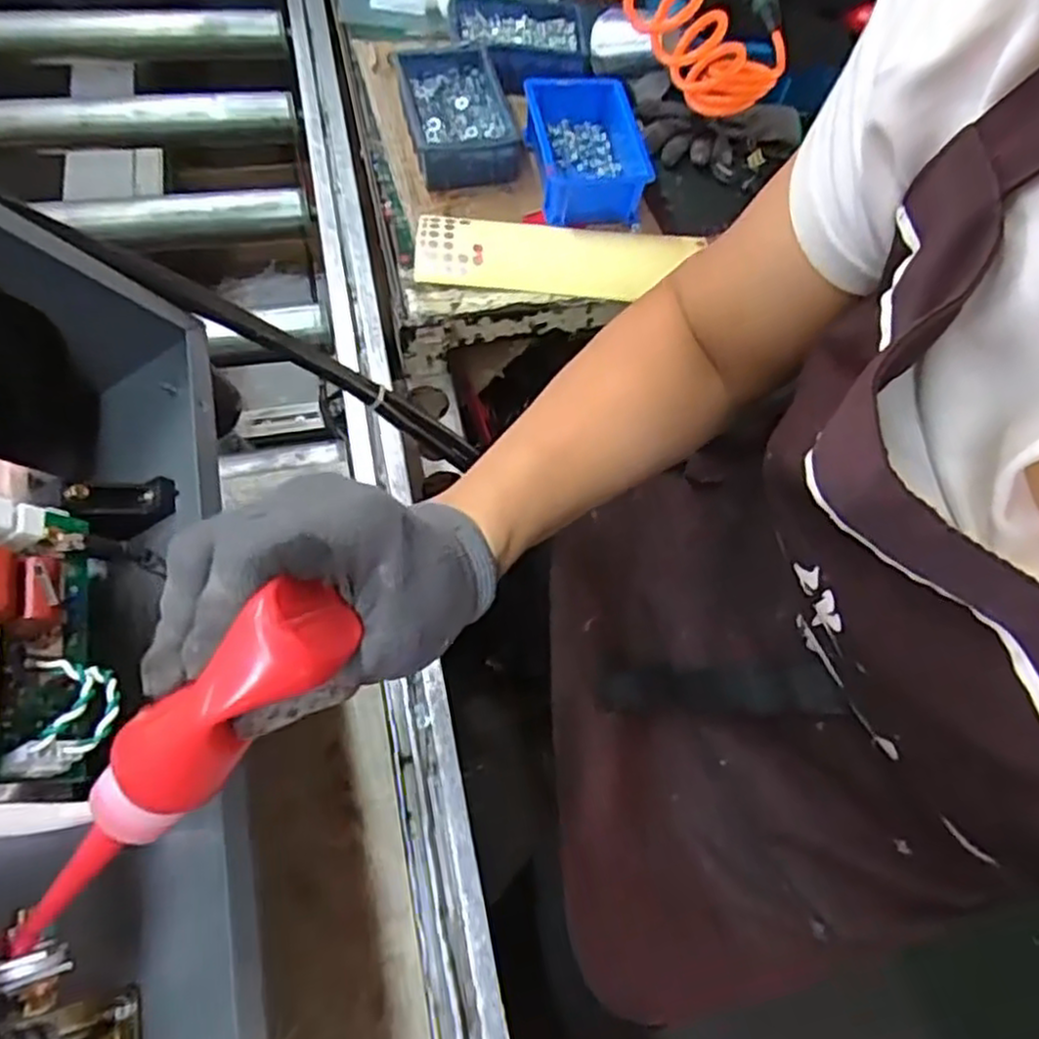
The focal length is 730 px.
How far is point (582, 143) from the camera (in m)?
0.678
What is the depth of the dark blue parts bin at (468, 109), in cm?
71.5
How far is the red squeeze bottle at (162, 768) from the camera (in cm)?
23.7
